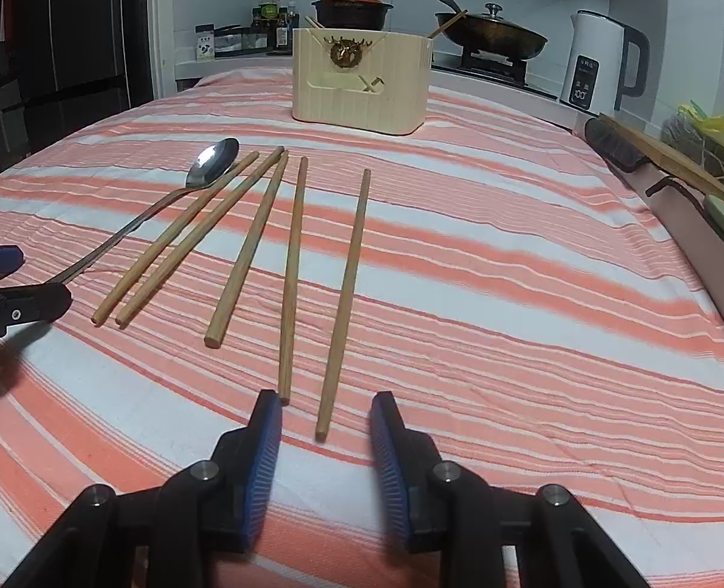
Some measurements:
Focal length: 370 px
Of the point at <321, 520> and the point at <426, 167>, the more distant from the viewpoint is the point at <426, 167>.
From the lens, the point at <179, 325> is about 0.148 metres away.
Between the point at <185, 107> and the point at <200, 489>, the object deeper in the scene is the point at <185, 107>.
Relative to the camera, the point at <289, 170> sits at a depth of 0.291 metres.
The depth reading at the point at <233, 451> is 0.080 metres.
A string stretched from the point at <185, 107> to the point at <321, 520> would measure 0.627 metres.
